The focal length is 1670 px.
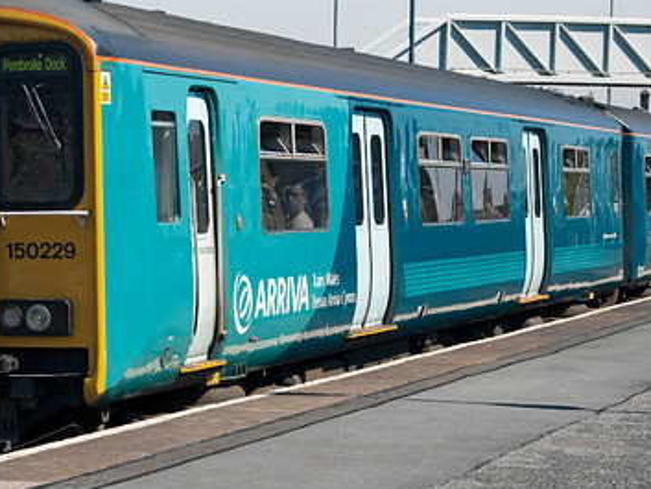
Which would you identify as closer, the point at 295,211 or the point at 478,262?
the point at 295,211

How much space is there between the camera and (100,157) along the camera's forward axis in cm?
1012

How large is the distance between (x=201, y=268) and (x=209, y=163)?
29.7 inches

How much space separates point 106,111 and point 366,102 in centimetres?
532

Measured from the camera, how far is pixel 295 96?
1347 cm

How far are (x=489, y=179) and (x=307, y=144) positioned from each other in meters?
5.59

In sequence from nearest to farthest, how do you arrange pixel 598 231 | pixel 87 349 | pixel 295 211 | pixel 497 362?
1. pixel 87 349
2. pixel 295 211
3. pixel 497 362
4. pixel 598 231

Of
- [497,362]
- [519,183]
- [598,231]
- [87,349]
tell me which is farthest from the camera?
[598,231]

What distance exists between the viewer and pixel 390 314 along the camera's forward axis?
52.4ft

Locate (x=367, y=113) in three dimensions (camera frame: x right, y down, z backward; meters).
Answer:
(0.38, -1.19, -15.35)

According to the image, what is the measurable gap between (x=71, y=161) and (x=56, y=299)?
85 centimetres

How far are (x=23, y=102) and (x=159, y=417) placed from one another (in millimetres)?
2597

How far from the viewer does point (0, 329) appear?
33.3ft

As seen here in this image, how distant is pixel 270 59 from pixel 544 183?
867 centimetres

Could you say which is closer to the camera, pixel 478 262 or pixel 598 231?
pixel 478 262

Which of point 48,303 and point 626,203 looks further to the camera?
point 626,203

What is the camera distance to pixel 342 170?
14494 millimetres

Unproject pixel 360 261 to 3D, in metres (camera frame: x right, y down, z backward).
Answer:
(0.31, 0.15, -15.00)

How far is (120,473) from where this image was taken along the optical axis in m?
9.39

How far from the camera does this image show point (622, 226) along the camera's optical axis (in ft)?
83.9

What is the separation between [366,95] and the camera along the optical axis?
15211mm

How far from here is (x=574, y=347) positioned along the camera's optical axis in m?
17.5

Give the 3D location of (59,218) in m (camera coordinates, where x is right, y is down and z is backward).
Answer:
(-1.62, -0.16, -10.12)
